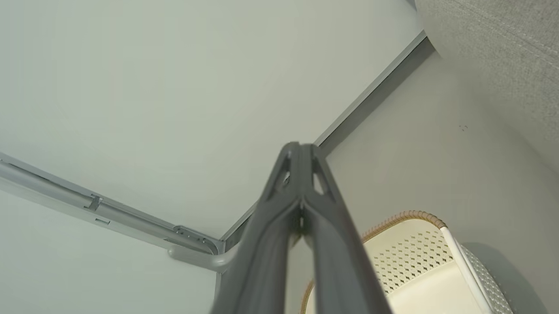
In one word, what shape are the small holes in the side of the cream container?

Round

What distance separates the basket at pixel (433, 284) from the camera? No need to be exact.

I'd estimate 53 centimeters.

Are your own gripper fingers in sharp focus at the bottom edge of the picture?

No, they're blurry

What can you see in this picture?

Your grey gripper points towards a cream perforated basket with a brown rim on a grey surface, with pale panels on the left and a grey textured object at the upper right.

